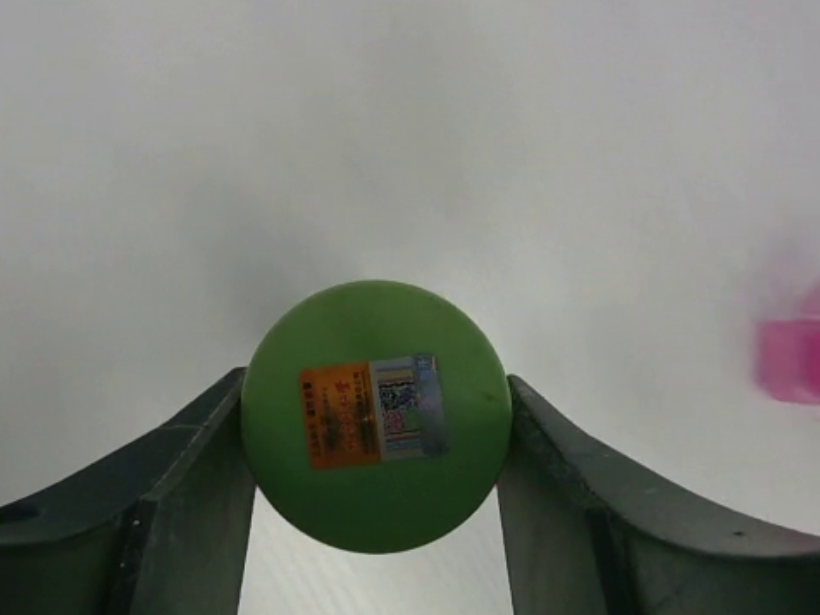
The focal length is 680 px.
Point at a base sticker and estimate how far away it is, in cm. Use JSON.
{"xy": [371, 412], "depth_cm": 11.9}
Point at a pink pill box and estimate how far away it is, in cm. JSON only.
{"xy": [819, 357], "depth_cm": 30.9}
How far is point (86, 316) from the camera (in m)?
0.250
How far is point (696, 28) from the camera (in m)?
0.328
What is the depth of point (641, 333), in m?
0.309
